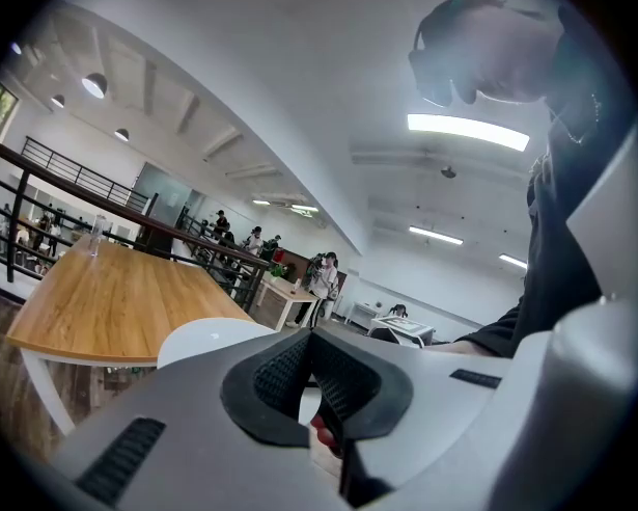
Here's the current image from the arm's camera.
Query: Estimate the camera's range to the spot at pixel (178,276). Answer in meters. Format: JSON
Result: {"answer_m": 0.782}
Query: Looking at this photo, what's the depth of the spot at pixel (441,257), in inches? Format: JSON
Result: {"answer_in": 145.6}
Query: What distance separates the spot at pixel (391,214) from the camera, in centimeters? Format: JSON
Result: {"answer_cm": 364.6}
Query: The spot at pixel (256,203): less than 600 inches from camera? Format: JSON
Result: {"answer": true}
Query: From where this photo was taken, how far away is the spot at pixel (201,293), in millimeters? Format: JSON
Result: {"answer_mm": 771}
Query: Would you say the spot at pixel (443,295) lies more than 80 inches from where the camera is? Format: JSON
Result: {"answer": true}
